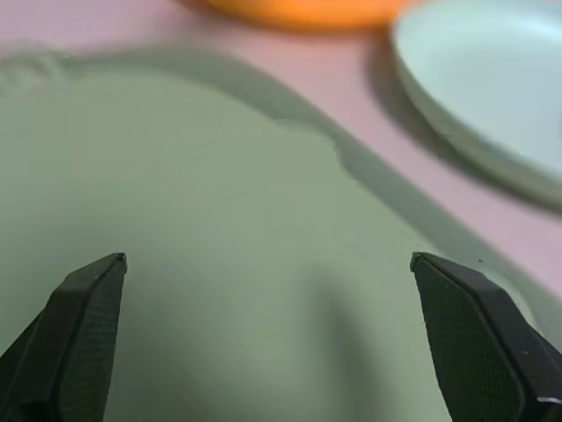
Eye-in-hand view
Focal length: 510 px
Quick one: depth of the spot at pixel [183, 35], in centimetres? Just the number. 30.0
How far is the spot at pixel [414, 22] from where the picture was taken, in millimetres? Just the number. 303
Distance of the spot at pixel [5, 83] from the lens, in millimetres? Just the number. 230
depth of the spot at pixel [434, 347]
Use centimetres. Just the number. 11.7
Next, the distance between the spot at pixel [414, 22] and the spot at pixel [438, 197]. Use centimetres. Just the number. 12.3
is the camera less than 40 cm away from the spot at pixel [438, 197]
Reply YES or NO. YES
